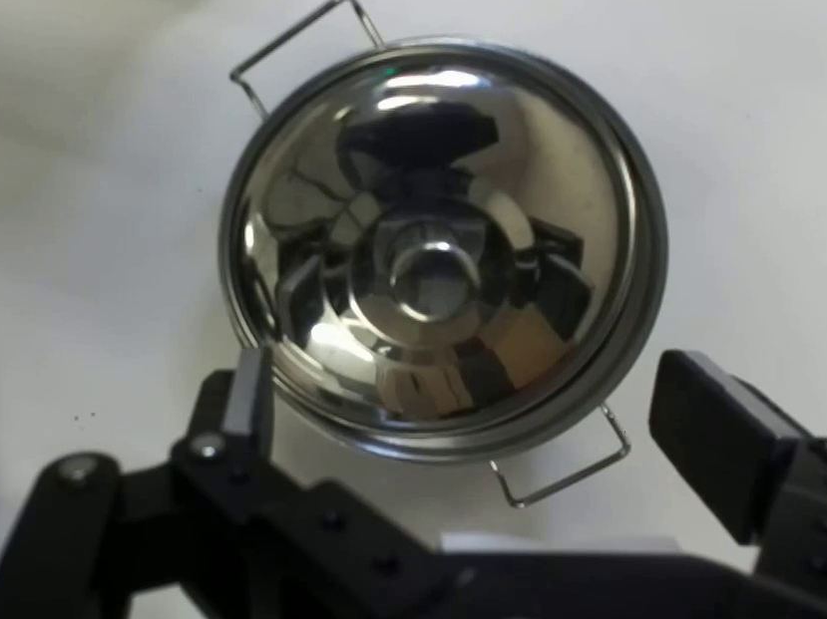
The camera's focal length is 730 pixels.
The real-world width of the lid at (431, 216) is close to 10 cm.
